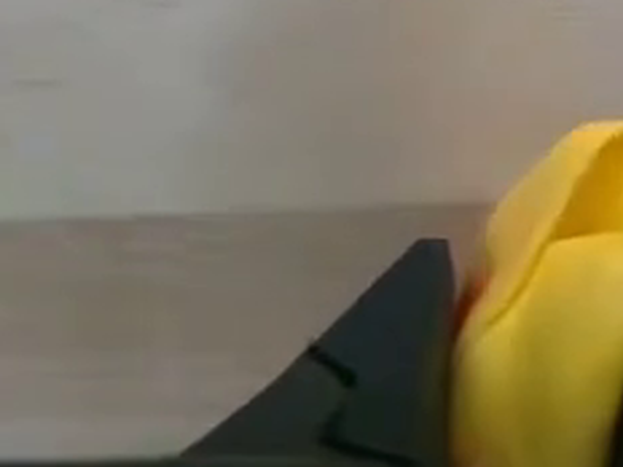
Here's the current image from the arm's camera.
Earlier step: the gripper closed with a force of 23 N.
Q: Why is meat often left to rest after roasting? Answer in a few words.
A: To help it keep its juices
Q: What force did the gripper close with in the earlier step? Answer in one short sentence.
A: The gripper closed with a force of 23 N.
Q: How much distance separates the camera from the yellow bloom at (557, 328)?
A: Roughly 3.1 in
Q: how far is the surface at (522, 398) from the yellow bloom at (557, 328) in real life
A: Roughly 0.3 in
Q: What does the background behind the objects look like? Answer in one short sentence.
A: It is a plain, pale background with light grey and beige areas.
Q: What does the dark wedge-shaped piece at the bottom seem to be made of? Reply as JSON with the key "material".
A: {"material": "plastic"}
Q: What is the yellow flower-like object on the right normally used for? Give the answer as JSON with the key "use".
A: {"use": "decoration"}
